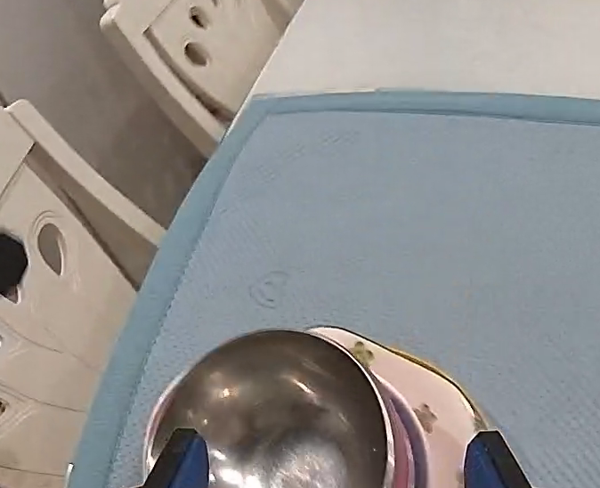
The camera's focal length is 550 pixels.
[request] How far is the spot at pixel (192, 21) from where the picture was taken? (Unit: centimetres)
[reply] About 66.2 centimetres
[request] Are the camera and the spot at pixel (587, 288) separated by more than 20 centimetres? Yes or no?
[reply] Yes
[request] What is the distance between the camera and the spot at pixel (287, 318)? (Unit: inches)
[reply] About 15.1 inches
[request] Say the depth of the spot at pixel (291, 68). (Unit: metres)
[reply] About 0.630 metres
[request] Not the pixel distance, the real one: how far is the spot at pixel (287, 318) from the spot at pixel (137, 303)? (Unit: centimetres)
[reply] About 13.2 centimetres
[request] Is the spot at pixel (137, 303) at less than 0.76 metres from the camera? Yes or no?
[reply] Yes
